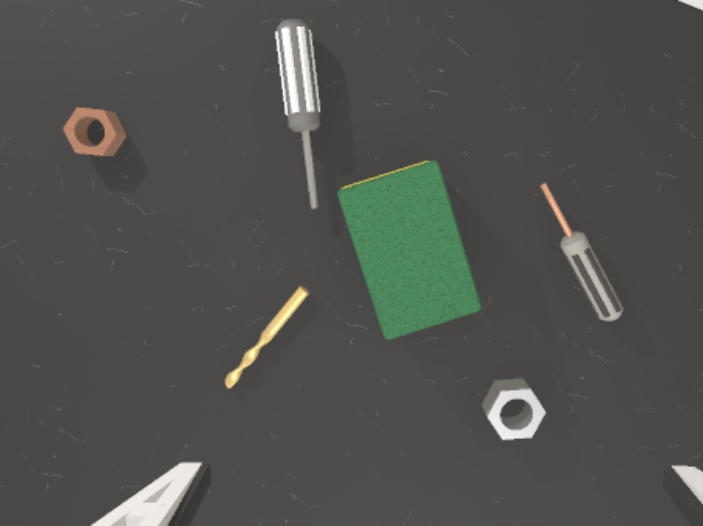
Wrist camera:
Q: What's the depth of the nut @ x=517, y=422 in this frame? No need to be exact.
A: The depth is 340 mm.
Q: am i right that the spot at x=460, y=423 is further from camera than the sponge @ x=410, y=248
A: Yes.
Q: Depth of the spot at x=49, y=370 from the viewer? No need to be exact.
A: I'd say 351 mm.
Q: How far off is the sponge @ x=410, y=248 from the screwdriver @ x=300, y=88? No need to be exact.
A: Approximately 109 mm.
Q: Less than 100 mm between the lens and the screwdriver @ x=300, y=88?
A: No.
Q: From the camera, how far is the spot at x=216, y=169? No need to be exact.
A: I'd say 325 mm.
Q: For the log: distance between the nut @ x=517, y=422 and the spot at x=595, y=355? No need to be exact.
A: 67 mm
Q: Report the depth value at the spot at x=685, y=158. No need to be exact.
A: I'd say 314 mm.
